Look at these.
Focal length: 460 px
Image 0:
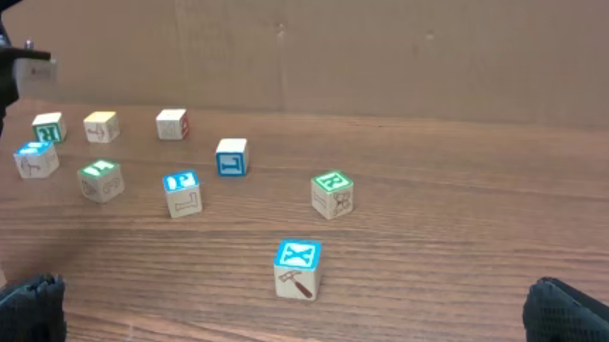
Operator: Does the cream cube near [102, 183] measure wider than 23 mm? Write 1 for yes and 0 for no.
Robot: 1
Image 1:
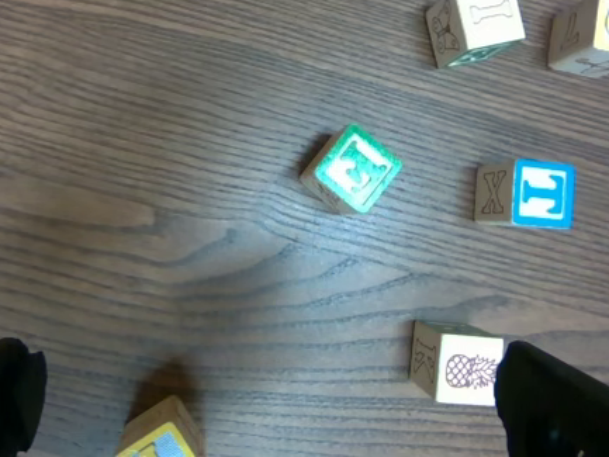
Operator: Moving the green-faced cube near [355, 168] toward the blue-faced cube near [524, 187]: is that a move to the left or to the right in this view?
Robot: right
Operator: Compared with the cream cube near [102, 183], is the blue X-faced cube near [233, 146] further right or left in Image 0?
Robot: right
